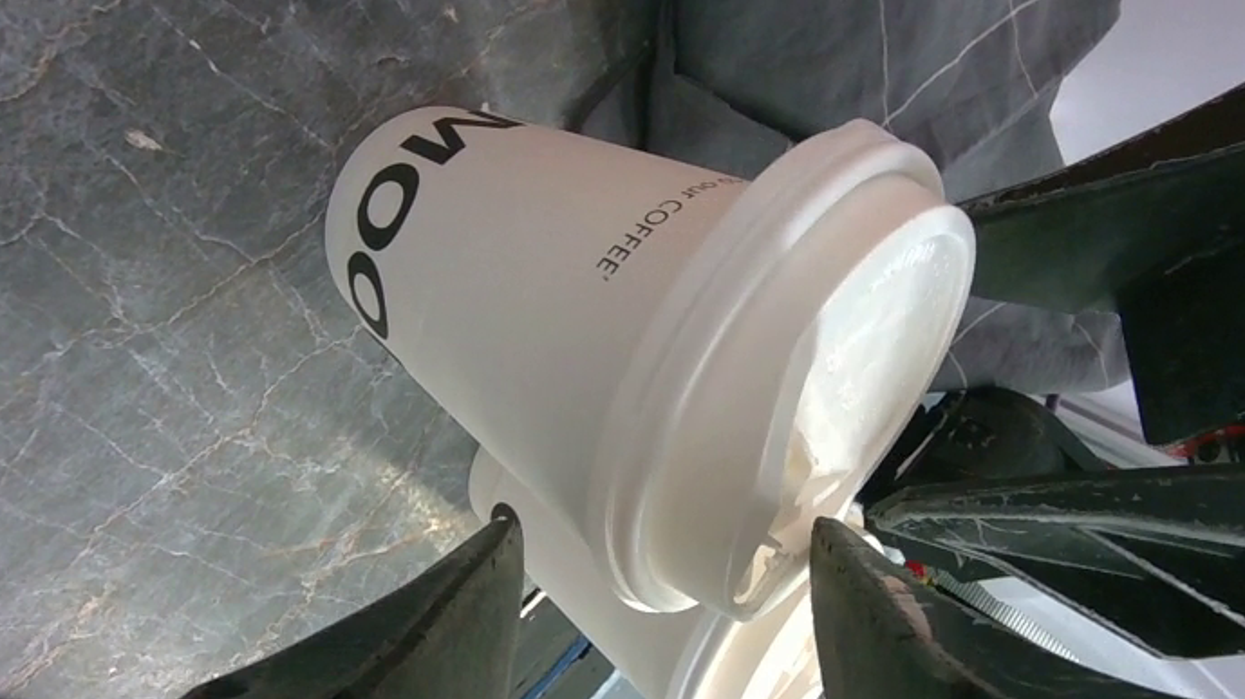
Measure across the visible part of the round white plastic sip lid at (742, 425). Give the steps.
Physical size ~ 8.5 cm
Opposite edges: (629, 602), (918, 153)
Size in the image = sqrt((918 - 629)**2 + (602 - 153)**2) = 534 px
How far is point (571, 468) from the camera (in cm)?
12.1
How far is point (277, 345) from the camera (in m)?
0.187
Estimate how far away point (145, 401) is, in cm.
16.9
